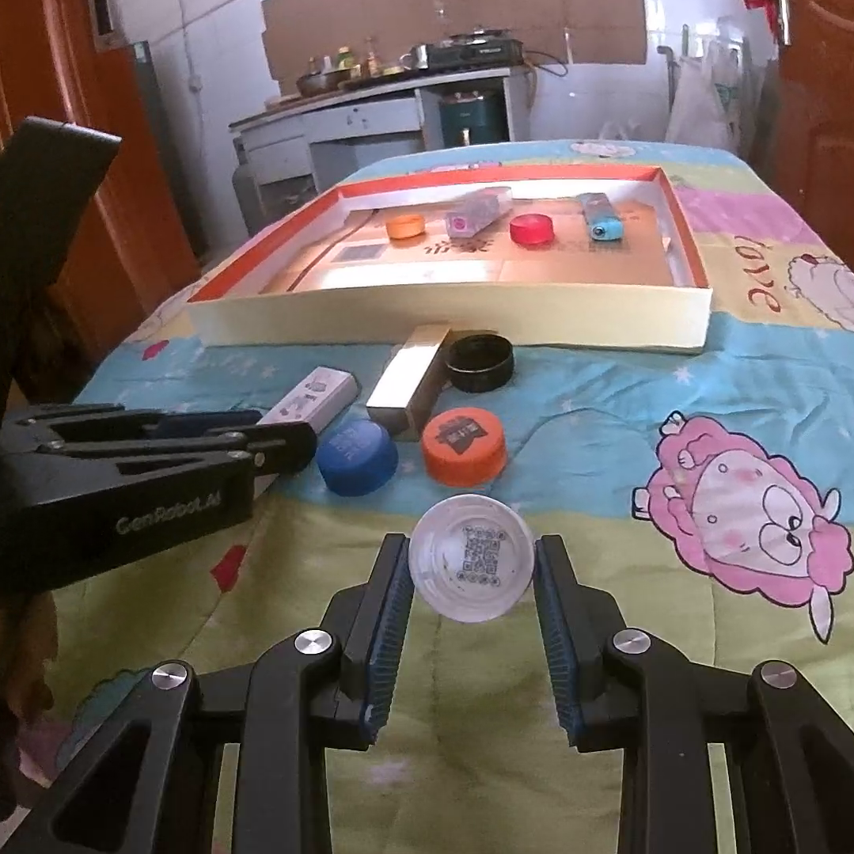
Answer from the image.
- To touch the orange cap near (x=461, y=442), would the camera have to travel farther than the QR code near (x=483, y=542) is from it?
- yes
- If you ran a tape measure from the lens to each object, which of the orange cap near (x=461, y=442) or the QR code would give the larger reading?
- the orange cap
